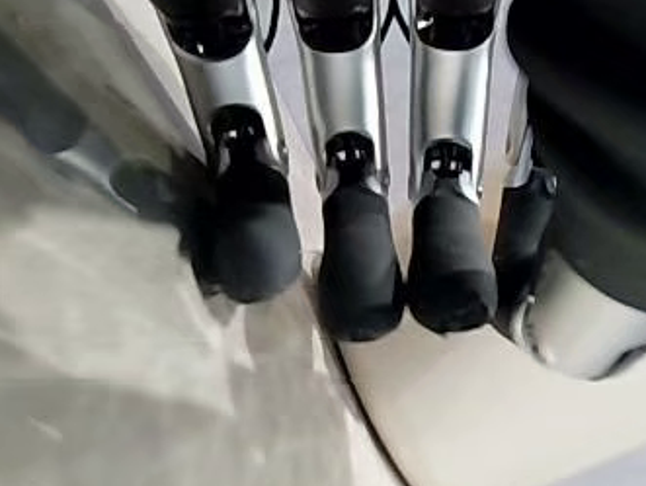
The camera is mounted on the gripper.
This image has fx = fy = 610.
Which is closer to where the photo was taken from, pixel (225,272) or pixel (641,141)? pixel (641,141)
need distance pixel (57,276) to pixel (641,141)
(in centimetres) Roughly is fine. 8 cm
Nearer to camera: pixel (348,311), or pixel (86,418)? pixel (86,418)
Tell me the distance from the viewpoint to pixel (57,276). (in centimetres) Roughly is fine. 9 cm
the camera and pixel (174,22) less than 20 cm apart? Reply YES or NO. YES
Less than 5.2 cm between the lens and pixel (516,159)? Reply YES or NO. NO
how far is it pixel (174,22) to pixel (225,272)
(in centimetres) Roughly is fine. 4 cm
